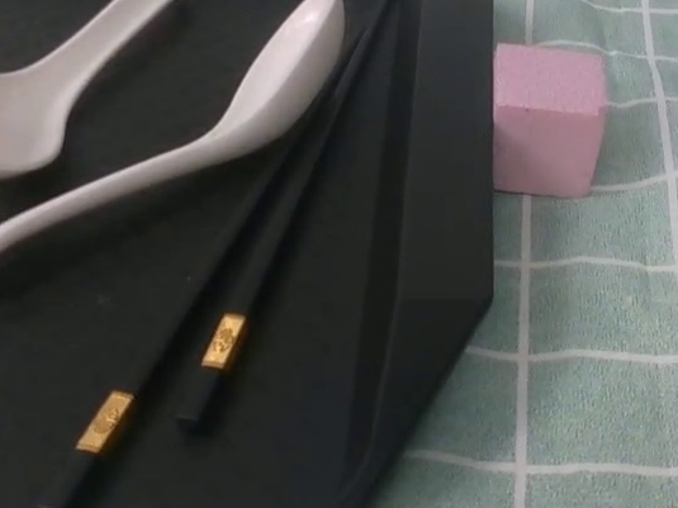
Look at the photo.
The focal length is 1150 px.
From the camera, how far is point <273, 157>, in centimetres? 37.7 centimetres
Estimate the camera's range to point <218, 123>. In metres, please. 0.397 metres
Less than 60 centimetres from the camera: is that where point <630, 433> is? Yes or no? Yes
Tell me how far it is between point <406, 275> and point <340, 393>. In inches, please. 1.4 inches
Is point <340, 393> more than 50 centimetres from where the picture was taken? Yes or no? No
